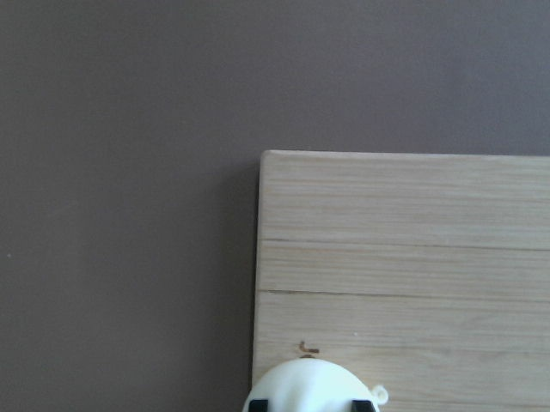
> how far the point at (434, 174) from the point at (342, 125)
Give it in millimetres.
50 mm
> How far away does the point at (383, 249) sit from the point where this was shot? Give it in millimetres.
178 mm
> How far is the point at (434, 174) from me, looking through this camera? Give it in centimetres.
18.0 cm
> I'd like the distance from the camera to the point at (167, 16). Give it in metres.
0.204 m
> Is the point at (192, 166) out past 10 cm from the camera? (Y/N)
Y
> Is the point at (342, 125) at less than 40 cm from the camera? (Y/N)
Y
